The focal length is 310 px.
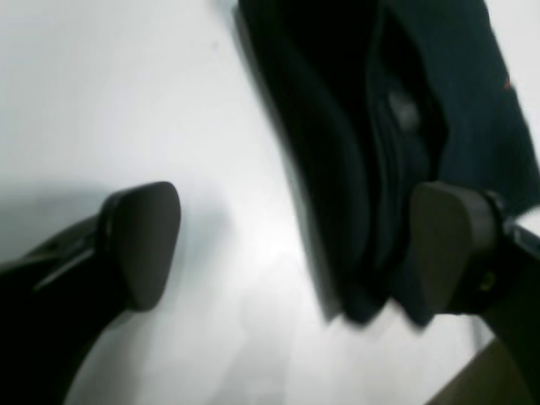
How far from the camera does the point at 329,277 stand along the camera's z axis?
0.549ft

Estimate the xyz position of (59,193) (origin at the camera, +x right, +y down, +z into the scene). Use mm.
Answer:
(-80, -3, 124)

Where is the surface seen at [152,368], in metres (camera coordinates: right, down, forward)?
(-0.047, 0.067, 0.128)

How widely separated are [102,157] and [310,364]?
0.138 meters

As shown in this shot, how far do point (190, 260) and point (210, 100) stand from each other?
7.6 cm

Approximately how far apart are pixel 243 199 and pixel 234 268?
33 mm

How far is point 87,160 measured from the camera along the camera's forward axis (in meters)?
0.128

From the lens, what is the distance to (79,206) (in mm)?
126

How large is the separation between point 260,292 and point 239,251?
0.074 ft

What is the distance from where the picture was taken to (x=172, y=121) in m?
0.143

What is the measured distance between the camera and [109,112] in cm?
13.3

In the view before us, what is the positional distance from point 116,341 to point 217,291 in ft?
0.140

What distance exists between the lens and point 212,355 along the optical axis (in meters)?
0.138

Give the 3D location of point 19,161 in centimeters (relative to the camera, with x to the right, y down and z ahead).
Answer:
(-9.1, -1.5, 12.0)

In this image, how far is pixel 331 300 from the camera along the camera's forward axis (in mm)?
166

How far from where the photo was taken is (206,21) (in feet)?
0.503

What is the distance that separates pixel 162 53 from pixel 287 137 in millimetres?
70

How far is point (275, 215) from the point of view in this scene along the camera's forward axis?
0.519 feet
